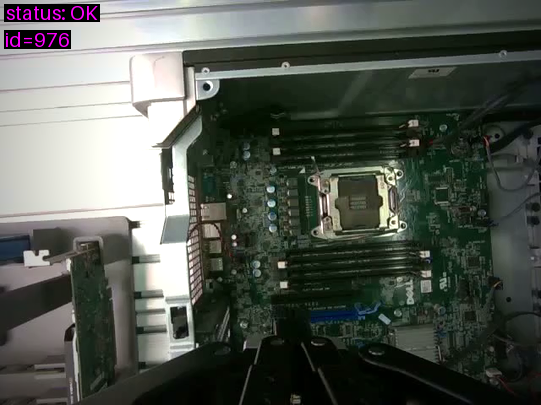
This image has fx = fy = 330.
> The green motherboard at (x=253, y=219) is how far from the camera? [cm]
35.5 cm
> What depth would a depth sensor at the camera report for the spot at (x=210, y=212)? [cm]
32.5 cm
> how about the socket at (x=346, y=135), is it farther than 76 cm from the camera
no
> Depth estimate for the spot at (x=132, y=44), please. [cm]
37.0 cm
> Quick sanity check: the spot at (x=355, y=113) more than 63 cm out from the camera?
no
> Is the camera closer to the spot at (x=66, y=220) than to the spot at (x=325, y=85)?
no
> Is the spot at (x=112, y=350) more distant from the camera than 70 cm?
no
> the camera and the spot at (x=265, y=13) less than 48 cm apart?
yes
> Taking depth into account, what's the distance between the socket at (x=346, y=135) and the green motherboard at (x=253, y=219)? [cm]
13.4 cm
